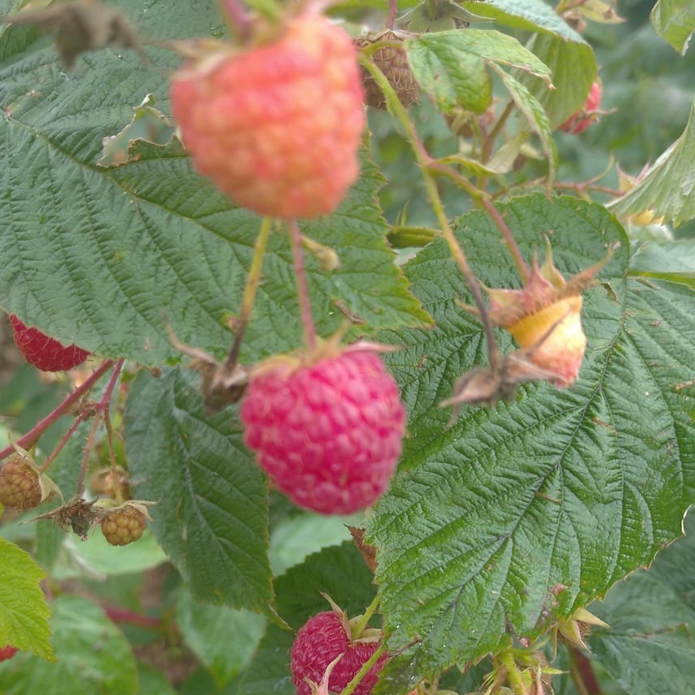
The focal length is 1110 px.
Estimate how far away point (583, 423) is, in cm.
17.9
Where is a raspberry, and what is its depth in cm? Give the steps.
Position in the image: (277, 119)
Endpoints: (233, 199), (327, 20)
Size in the image = √((327 - 233)² + (199 - 20)²) = 202 px
Actual size ≈ 2.0 cm
Distance from the camera = focal length · actual size / size in the image = 1110 · 2.0 / 202 = 11.0 cm
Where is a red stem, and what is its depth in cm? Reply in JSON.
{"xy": [39, 425], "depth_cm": 21.6}
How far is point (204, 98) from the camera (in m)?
0.112
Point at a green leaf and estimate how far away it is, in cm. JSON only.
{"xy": [126, 210], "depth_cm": 16.9}
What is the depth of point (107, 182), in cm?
17.0
